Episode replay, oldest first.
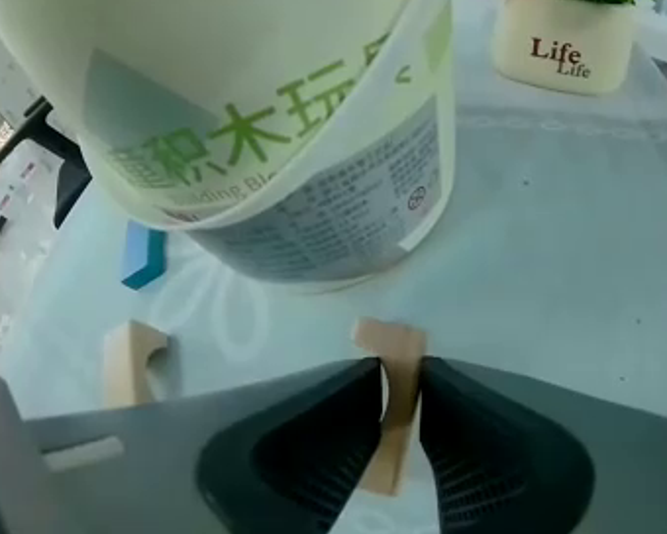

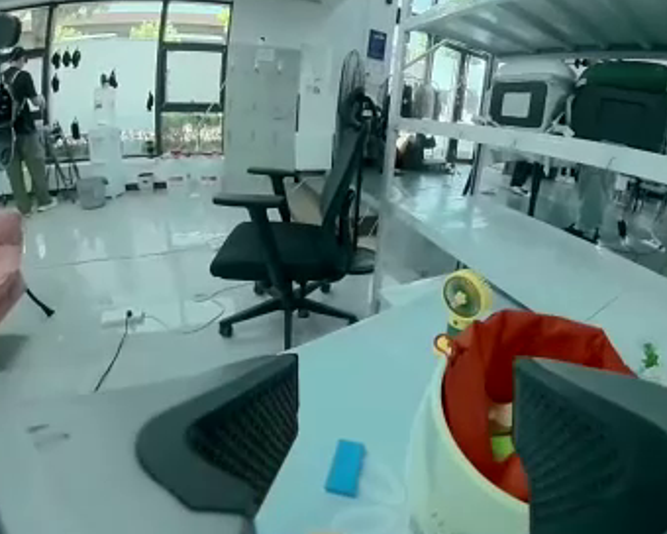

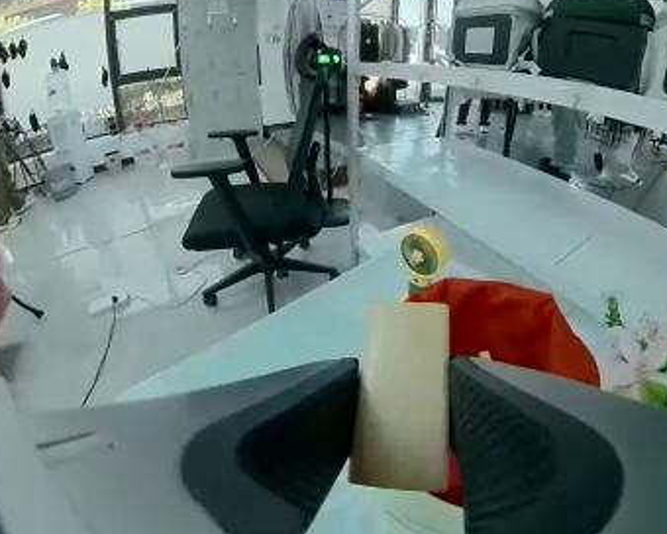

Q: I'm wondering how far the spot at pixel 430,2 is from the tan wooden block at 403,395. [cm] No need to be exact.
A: 622 cm or so.
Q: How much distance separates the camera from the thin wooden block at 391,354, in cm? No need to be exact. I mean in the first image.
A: The camera is 11 cm from the thin wooden block at 391,354.
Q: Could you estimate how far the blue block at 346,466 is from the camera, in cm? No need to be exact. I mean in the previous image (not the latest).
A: Its depth is about 30 cm.
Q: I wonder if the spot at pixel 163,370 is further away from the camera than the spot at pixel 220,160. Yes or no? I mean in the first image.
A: yes
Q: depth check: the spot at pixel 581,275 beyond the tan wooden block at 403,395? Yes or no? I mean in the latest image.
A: yes
